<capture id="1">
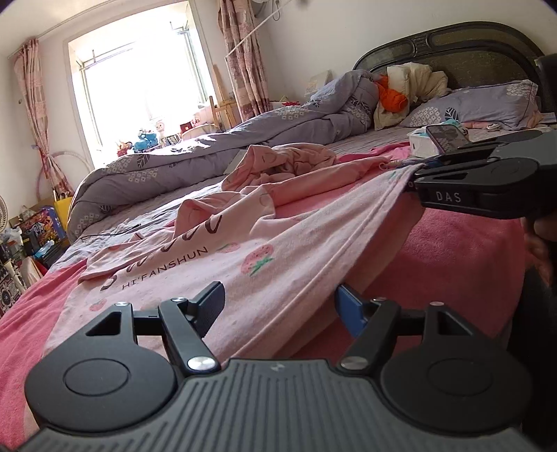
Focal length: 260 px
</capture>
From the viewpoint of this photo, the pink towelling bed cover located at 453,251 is 20.2 centimetres away.
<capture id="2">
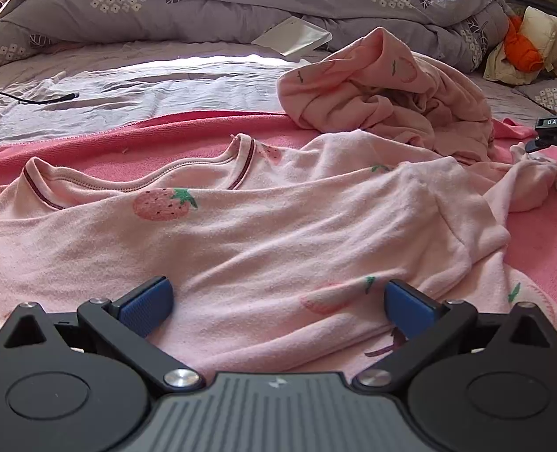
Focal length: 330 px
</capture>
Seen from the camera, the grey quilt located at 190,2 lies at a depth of 63.6 centimetres.
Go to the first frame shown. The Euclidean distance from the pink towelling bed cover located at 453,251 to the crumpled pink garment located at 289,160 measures 45.5 centimetres.
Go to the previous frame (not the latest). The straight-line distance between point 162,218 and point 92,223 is 56.9 centimetres.
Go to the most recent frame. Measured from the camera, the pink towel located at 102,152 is 23.3 centimetres away.
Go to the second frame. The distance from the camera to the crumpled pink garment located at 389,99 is 32.4 centimetres.
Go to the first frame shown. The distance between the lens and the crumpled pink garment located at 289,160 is 59.8 centimetres.
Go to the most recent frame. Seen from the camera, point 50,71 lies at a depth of 47.7 centimetres.
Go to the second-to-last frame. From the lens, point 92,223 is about 91.7 centimetres away.
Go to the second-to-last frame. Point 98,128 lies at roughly 247.2 centimetres from the camera.
